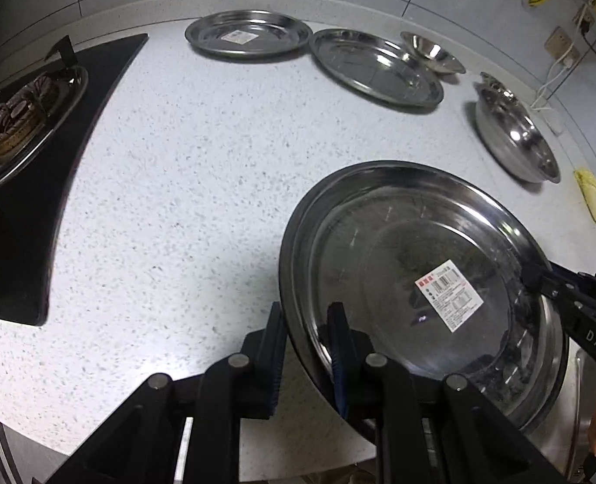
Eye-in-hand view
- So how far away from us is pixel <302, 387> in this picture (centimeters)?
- 13.9 cm
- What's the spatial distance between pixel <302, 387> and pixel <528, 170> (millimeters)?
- 336 mm
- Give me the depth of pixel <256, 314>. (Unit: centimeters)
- 15.2 cm
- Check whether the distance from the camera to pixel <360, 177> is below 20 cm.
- Yes
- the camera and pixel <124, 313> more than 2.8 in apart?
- Yes
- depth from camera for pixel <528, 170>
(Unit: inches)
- 8.9 in
